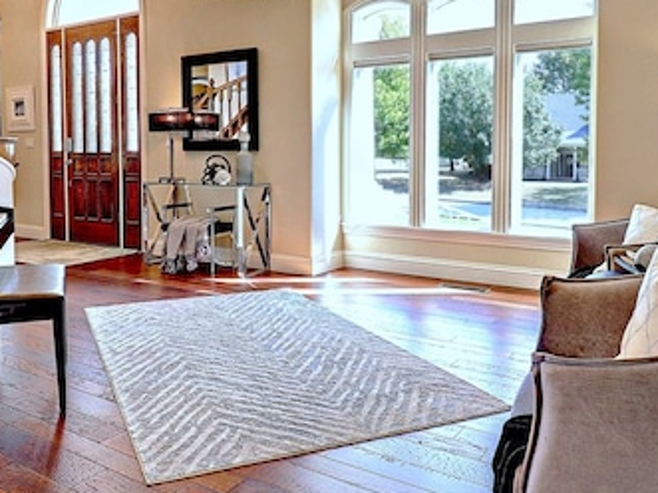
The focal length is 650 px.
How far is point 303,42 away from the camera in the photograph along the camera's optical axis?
5836 mm

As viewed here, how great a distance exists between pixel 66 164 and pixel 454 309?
5.33 meters

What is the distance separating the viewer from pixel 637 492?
4.27 ft

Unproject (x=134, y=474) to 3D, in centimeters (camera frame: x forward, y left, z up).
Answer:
(246, 72, -83)

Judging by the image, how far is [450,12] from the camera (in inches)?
225

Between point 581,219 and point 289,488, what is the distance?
3.83 metres

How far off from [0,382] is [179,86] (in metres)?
4.13

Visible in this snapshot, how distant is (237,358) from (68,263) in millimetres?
3602

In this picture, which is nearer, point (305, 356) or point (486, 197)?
point (305, 356)

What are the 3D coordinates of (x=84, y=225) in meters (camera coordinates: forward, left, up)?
(7.82, 2.97, 0.26)

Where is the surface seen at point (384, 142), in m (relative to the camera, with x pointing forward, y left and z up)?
(6.28, -0.53, 1.01)

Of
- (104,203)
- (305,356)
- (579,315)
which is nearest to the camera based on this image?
(579,315)

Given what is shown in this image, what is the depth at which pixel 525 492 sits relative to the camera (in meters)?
1.42

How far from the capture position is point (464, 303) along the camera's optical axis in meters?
5.06

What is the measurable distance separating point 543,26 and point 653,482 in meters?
4.62

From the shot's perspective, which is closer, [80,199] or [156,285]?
[156,285]

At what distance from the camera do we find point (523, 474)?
142cm

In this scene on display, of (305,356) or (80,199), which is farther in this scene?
(80,199)

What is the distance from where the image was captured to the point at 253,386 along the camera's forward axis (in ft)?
10.9

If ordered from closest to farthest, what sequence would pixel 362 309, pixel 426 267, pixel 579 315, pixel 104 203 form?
1. pixel 579 315
2. pixel 362 309
3. pixel 426 267
4. pixel 104 203

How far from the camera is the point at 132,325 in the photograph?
4.35m

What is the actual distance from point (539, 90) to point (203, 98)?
3.21m

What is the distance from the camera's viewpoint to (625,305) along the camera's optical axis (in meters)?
2.02
